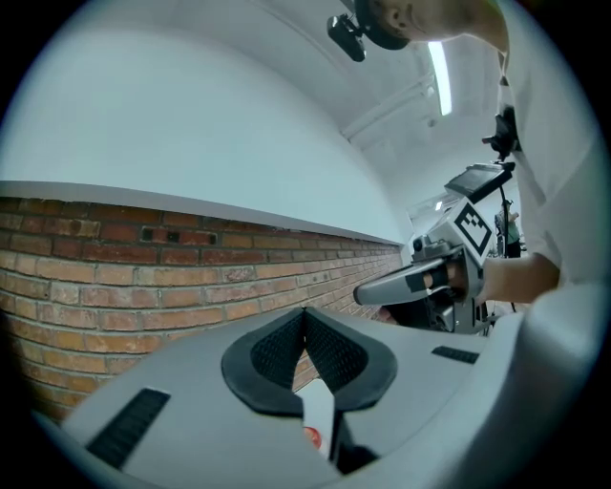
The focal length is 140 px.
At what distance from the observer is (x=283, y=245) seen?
609mm

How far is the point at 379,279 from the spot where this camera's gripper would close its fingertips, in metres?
0.082

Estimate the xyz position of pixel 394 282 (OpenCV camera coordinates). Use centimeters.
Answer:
(9.2, 4.1, 13.0)

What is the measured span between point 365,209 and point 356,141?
70.85 inches

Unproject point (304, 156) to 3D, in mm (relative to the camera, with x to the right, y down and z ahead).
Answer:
(-4, -448, 686)

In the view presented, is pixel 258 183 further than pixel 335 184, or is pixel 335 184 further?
pixel 335 184

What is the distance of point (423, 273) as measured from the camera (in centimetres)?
12.3

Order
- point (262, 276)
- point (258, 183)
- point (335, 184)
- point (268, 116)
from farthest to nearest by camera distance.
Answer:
point (335, 184) → point (268, 116) → point (262, 276) → point (258, 183)

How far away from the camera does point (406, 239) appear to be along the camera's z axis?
8.248ft

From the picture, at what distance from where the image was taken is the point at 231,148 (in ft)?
1.250

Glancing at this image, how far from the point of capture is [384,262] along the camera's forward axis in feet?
5.213

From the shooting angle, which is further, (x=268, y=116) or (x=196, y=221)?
(x=268, y=116)

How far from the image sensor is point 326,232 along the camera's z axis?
75.9cm

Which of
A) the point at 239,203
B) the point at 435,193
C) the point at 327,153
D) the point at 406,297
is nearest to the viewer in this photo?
the point at 406,297

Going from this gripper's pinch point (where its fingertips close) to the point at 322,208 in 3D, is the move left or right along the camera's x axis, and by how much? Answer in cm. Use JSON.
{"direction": "right", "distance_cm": 7.3}

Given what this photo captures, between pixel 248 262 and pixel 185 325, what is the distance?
276 millimetres

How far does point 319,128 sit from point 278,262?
1179 mm

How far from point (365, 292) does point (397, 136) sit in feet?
10.463

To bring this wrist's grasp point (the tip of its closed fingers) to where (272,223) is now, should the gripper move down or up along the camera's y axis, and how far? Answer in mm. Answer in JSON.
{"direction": "up", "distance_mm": 121}

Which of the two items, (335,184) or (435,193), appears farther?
(435,193)

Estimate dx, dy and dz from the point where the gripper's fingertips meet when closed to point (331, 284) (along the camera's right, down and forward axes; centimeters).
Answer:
(14.1, 18.0, 65.8)

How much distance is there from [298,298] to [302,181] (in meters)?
0.503

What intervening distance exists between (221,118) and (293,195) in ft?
1.292

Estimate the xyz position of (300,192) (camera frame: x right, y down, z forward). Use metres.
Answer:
(-0.018, -0.202, 0.568)

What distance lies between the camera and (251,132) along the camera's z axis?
1.516 ft

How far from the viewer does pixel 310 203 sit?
0.595 metres

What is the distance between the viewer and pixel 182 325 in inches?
11.19
